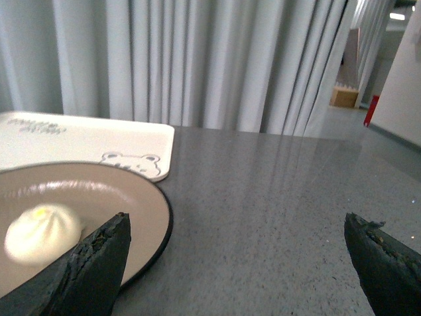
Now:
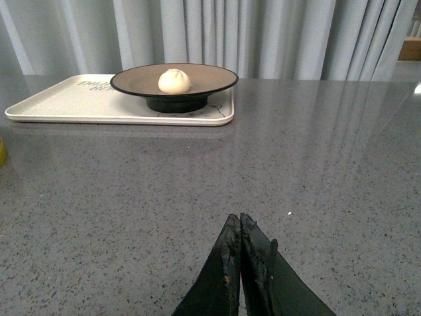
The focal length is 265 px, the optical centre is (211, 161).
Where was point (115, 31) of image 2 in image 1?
[57, 70]
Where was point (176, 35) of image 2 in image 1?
[122, 81]
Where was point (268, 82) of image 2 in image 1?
[210, 133]
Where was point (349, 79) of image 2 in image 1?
[285, 132]
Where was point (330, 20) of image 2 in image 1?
[267, 81]
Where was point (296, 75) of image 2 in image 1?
[238, 126]
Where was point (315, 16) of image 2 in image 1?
[254, 76]
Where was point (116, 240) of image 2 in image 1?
out of view
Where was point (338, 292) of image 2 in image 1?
out of view
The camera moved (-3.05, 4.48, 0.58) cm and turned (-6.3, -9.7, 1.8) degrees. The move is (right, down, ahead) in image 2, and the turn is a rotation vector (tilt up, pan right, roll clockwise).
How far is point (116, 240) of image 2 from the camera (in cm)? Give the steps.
Match in image 1: out of view, so can't triangulate
Depth by eye ≈ 21.4 cm
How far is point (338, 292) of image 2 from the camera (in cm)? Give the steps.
Match in image 1: out of view, so can't triangulate
Depth by eye ≈ 17.6 cm
